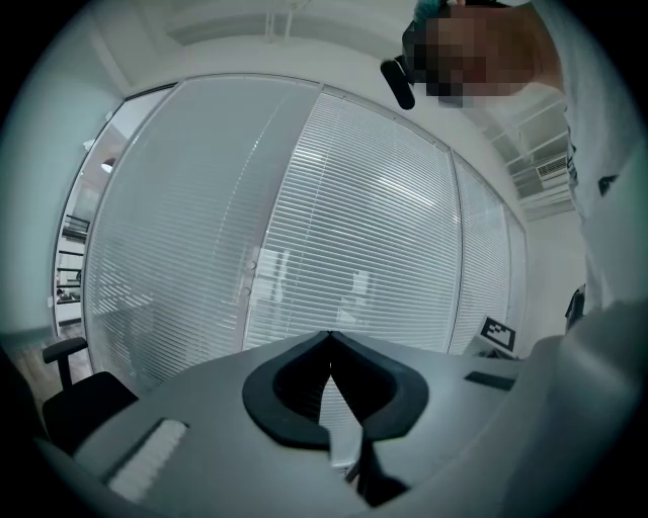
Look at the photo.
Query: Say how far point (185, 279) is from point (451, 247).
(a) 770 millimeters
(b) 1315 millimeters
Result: b
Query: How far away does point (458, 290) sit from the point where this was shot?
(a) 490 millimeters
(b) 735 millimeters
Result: b
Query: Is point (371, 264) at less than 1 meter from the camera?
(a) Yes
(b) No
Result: a
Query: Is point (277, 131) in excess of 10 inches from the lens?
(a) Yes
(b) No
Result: a
